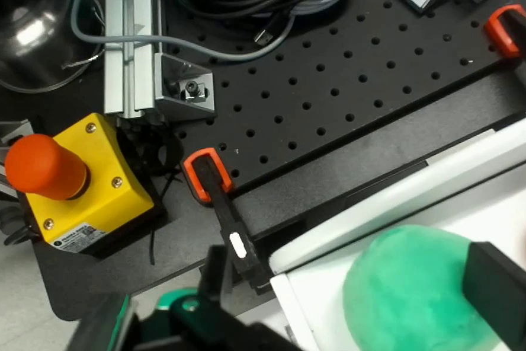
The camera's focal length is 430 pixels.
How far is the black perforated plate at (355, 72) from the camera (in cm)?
34.9
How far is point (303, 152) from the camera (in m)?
0.345
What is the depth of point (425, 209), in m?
0.231
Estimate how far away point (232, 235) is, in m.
0.300
